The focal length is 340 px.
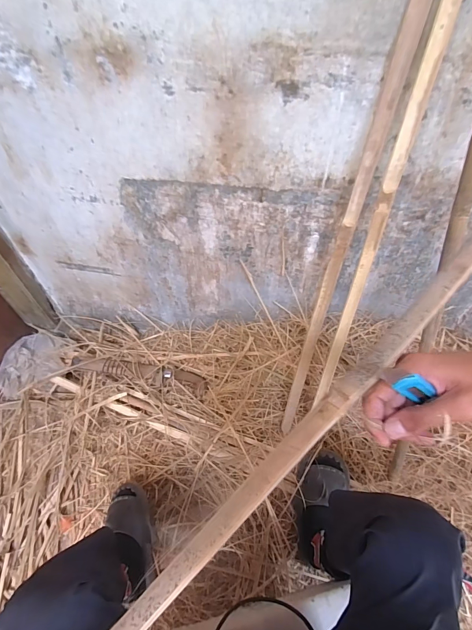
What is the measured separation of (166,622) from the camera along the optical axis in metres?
0.640

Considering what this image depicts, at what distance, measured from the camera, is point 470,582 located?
0.655 meters

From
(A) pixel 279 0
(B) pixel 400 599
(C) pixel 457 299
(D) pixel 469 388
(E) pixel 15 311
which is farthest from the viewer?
(E) pixel 15 311

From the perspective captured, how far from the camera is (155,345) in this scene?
1096mm

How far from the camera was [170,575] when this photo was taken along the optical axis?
0.822 ft

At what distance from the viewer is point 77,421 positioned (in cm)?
88.7

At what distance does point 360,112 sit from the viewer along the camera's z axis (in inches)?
25.46

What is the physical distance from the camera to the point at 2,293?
1.087 metres

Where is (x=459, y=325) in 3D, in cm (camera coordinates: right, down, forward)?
(56.8, 5.2, 88.9)

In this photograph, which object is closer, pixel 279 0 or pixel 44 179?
pixel 279 0

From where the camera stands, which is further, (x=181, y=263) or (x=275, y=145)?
(x=181, y=263)

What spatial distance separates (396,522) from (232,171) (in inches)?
26.54

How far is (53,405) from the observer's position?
1018 mm

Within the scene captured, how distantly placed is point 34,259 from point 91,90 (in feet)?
1.765

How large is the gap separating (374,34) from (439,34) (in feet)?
0.313

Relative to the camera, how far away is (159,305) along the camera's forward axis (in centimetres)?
109.5

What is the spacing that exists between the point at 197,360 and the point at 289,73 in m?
0.683

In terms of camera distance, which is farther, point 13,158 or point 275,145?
point 13,158

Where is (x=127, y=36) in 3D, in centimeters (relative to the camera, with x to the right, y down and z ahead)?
(-16.5, -39.0, 64.8)

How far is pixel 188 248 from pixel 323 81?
428mm

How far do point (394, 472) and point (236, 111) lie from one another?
31.80 inches

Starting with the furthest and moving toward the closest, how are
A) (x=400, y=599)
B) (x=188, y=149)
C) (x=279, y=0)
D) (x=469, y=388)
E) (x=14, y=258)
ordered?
(x=14, y=258), (x=188, y=149), (x=279, y=0), (x=400, y=599), (x=469, y=388)

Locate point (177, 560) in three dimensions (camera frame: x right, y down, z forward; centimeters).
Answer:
(-5.3, 22.5, 26.1)
